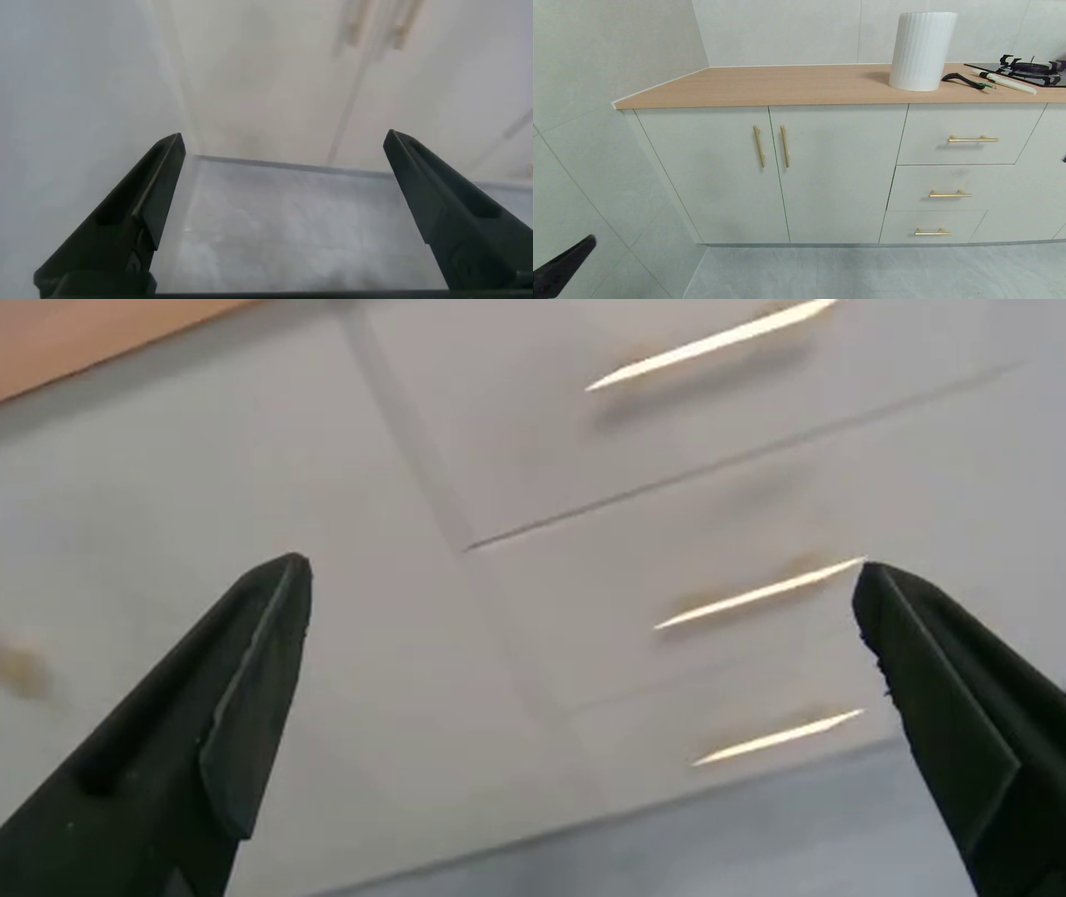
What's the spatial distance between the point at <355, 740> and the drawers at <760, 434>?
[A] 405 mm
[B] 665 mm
A
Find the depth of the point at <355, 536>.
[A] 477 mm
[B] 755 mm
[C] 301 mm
A
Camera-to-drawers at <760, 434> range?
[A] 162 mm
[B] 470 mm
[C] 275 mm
B
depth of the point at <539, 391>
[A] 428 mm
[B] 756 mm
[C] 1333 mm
A
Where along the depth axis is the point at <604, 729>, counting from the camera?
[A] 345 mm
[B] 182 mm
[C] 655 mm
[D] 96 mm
C
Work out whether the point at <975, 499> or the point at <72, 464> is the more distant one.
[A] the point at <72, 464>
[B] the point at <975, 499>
B
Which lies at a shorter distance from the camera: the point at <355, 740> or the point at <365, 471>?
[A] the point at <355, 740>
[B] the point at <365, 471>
B
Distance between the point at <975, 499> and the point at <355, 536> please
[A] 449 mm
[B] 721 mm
A
